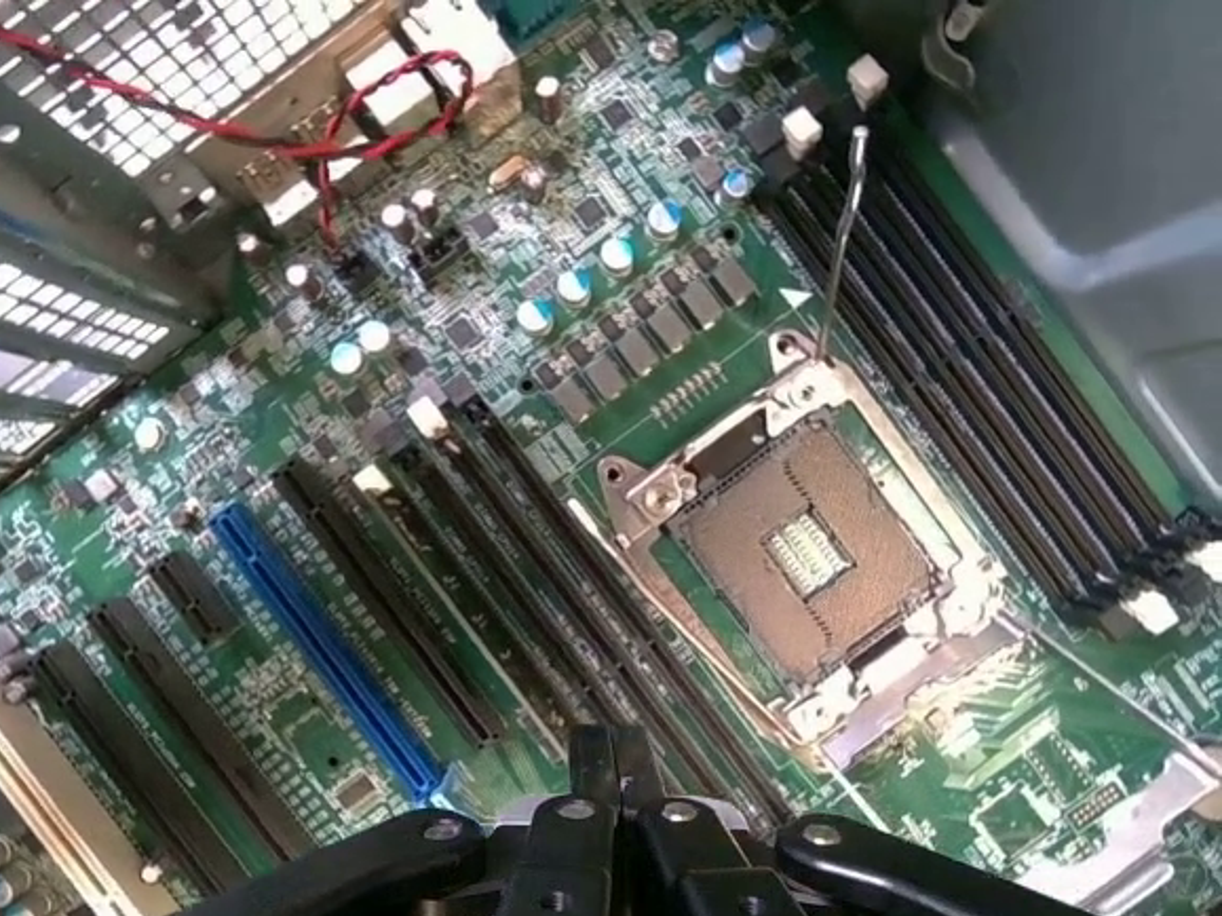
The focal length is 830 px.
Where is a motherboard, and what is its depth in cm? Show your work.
Location: (516, 469)
Endpoints: (22, 480), (1162, 459)
Size in the image = sqrt((1162 - 22)^2 + (480 - 459)^2) = 1140 px
Physical size ≈ 30.5 cm
Distance from the camera = focal length * physical size / size in the image = 830 * 30.5 / 1140 = 22.2 cm
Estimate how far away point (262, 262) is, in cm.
21.8
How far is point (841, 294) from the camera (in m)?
0.214
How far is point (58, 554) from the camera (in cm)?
22.4
